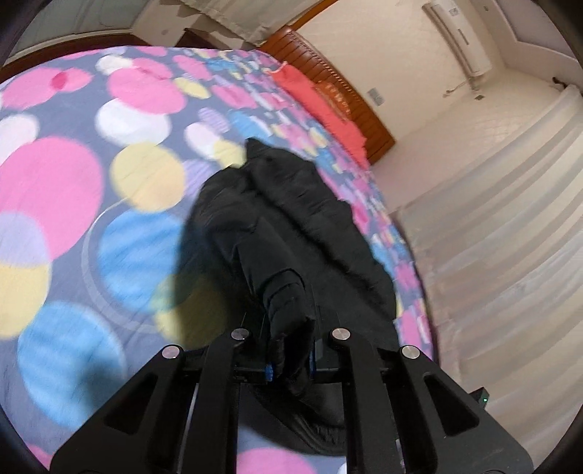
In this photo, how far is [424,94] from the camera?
146.7 centimetres

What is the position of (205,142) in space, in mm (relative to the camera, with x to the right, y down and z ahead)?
(-150, -162, 343)

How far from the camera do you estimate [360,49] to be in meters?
1.296

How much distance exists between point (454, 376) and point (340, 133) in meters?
1.457

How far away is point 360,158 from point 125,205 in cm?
151.2

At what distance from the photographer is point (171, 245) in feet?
0.703

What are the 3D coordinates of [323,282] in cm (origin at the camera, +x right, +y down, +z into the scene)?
(4.9, 7.2, 34.8)

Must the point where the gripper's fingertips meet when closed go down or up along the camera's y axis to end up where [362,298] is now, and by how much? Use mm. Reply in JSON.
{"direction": "down", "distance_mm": 89}

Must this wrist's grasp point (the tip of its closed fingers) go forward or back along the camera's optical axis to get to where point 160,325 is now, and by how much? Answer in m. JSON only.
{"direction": "forward", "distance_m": 0.033}

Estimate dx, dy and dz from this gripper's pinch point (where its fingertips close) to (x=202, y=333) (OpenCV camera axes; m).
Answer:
(-0.087, 0.059, 0.060)

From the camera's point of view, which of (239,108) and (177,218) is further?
(239,108)

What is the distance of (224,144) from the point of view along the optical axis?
382mm

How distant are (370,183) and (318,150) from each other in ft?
2.227

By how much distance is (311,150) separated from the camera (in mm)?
785

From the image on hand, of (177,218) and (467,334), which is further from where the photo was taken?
(467,334)

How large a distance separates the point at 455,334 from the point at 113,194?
99.1 cm

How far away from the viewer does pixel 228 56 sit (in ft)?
2.518

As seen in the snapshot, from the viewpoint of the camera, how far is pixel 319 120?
1280mm

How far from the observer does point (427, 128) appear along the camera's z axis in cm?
160.2

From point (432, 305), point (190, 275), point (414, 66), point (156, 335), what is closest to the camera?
point (156, 335)

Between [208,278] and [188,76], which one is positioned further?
[188,76]

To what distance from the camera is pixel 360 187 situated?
3.492 feet

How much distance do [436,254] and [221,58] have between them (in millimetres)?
1335

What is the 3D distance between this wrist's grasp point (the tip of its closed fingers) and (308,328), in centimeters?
5.4

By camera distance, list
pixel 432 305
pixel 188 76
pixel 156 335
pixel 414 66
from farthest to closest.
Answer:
pixel 414 66 > pixel 432 305 > pixel 188 76 > pixel 156 335

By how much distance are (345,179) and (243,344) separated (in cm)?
92.7

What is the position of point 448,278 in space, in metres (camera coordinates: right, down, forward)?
(0.701, 0.188, 0.818)
